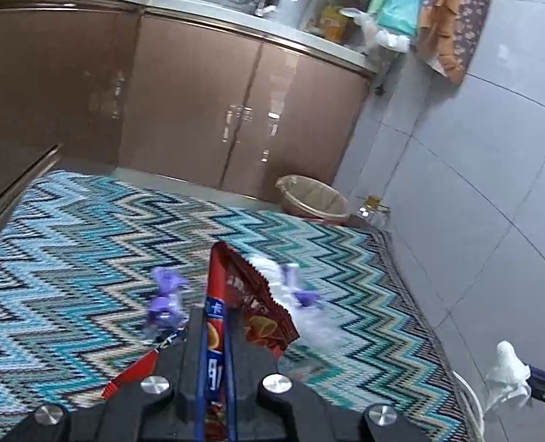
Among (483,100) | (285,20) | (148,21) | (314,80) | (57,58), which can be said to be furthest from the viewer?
(285,20)

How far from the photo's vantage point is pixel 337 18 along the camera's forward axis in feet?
4.72

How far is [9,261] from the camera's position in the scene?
11.44 inches

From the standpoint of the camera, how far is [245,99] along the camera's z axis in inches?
49.08

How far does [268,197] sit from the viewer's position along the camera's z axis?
1.48 m

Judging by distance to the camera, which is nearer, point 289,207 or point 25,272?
point 25,272

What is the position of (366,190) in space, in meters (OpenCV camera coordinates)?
(0.374, -0.120, 1.315)

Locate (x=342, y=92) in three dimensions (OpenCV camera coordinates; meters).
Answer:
(0.290, -0.501, 1.271)

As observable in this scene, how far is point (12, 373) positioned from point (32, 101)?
1.570 feet

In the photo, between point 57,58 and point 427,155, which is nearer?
point 57,58

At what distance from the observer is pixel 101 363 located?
9.98 inches

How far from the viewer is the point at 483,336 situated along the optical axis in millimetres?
708

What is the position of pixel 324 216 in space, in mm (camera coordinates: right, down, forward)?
(174, -15, 1139)

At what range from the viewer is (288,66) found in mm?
1196

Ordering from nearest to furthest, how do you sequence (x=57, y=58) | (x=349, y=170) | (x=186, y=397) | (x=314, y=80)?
(x=186, y=397)
(x=57, y=58)
(x=314, y=80)
(x=349, y=170)

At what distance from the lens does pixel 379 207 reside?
1238 mm

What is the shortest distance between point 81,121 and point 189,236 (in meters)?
0.55

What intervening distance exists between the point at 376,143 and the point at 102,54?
962 millimetres

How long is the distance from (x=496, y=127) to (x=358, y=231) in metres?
0.58

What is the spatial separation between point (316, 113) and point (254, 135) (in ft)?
0.86

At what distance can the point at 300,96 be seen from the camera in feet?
4.15

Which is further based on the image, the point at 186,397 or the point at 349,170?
the point at 349,170

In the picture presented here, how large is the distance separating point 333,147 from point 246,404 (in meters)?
1.39
